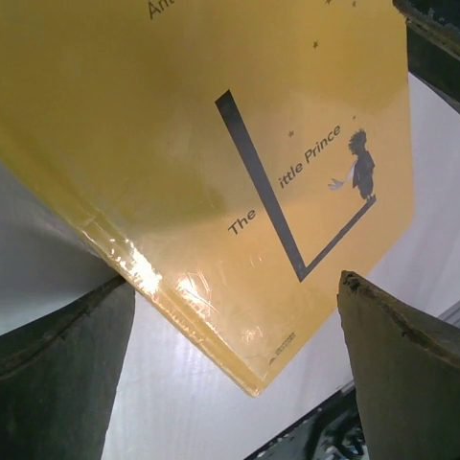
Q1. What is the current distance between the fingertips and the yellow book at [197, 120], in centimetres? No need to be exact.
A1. Roughly 6 cm.

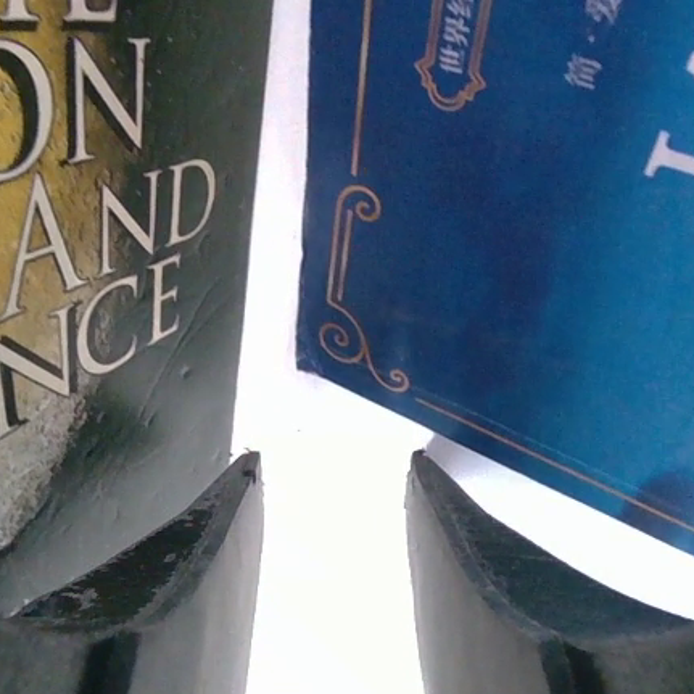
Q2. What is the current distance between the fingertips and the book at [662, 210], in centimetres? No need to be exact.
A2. Roughly 9 cm.

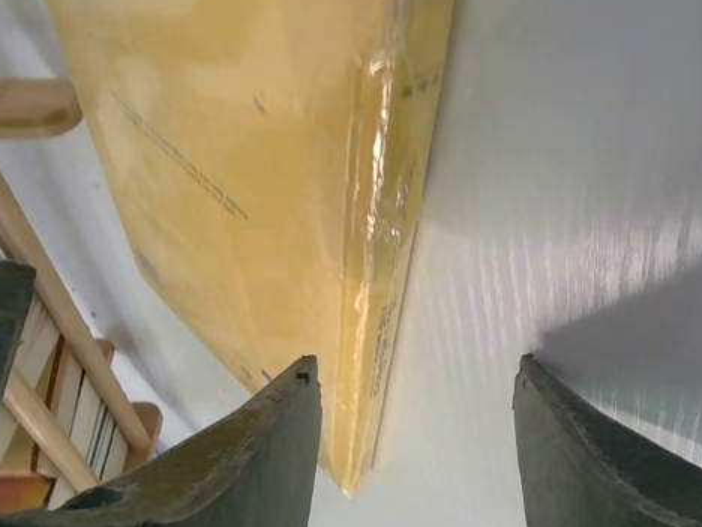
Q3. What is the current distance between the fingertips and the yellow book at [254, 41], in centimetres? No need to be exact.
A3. Roughly 8 cm.

